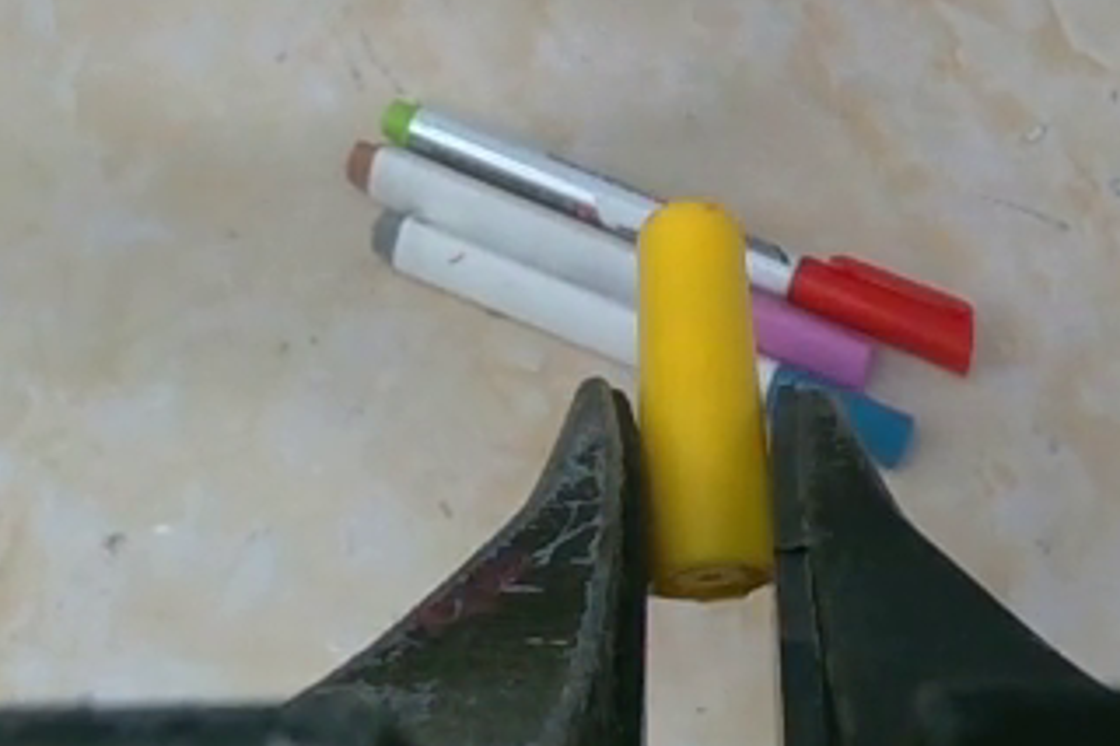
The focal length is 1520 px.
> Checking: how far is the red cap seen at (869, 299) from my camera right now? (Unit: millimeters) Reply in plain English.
322 mm.
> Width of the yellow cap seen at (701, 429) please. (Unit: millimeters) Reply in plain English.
Probably around 10 mm.
